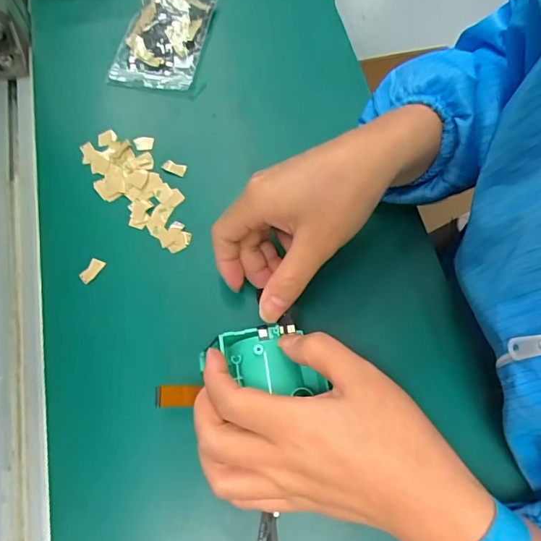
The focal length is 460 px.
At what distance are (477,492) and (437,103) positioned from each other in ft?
0.772

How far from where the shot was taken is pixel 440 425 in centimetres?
30.7

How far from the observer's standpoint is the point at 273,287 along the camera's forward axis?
0.283m

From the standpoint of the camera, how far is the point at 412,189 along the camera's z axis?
33.5cm

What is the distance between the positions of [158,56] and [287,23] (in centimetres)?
13.5

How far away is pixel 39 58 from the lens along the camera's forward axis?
43.2cm

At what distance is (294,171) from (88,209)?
0.618 ft

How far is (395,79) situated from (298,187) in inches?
5.38

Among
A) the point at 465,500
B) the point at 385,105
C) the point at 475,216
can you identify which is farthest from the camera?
the point at 385,105

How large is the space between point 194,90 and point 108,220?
14.7cm

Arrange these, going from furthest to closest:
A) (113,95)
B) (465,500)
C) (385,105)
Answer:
(113,95)
(385,105)
(465,500)

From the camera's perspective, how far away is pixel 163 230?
1.190 ft

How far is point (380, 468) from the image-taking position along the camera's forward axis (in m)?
0.225

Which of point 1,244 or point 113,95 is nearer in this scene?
point 1,244

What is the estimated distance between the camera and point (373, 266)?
34.7 cm

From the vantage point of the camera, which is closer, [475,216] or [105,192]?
[475,216]

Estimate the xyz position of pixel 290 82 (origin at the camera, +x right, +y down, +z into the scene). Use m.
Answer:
(0.020, -0.186, 0.454)

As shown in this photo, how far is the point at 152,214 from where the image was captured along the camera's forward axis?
36.9 centimetres

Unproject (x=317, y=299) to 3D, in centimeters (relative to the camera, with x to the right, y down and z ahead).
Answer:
(3.4, 2.1, 33.3)

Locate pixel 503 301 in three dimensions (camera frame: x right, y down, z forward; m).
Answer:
(0.123, 0.016, 0.241)

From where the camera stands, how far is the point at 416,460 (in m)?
0.226

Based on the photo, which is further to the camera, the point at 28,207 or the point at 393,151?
the point at 28,207

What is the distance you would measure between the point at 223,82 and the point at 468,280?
0.937ft
